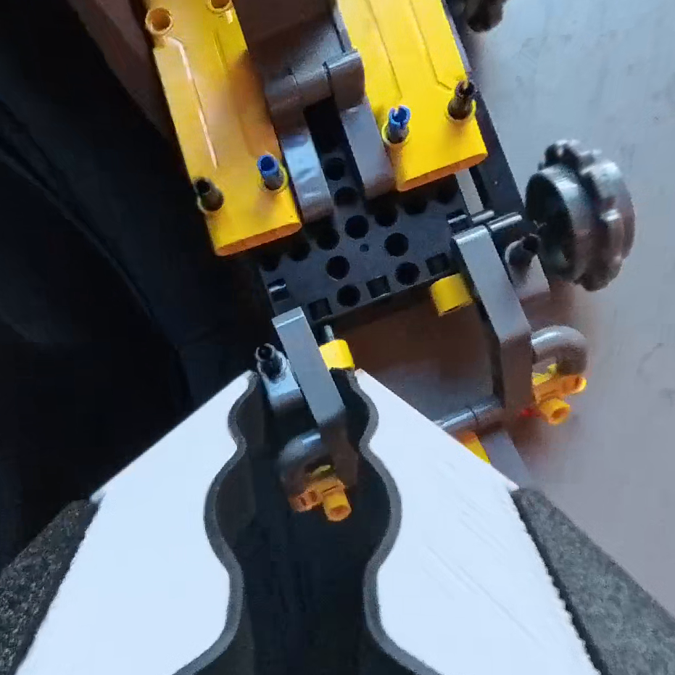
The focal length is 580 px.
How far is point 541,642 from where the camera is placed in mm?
68

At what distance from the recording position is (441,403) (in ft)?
0.583

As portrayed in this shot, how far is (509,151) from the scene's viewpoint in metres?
0.196

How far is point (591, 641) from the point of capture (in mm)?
68

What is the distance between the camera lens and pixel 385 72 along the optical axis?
0.515ft

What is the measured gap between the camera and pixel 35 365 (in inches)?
7.25

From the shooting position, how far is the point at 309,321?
155mm

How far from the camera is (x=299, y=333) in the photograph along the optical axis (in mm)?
144
